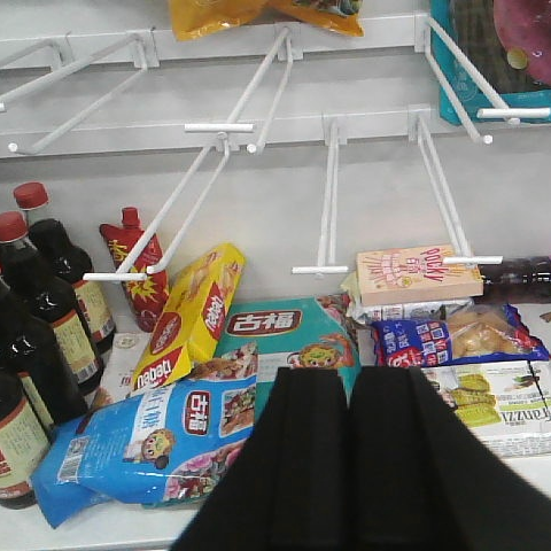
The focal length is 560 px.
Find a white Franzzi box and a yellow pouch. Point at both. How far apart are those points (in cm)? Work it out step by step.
White Franzzi box: at (511, 402), depth ≈ 59.4 cm
Yellow pouch: at (194, 17), depth ≈ 51.8 cm
Difference in the image plane ≈ 48.3 cm
Depth difference = 59.4 − 51.8 = 7.6 cm
Total distance = √(difference in the image plane² + depth difference²) = √(48.3² + 7.6²) = 48.9 cm
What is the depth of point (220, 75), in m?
0.624
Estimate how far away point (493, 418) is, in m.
0.578
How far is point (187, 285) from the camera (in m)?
0.717
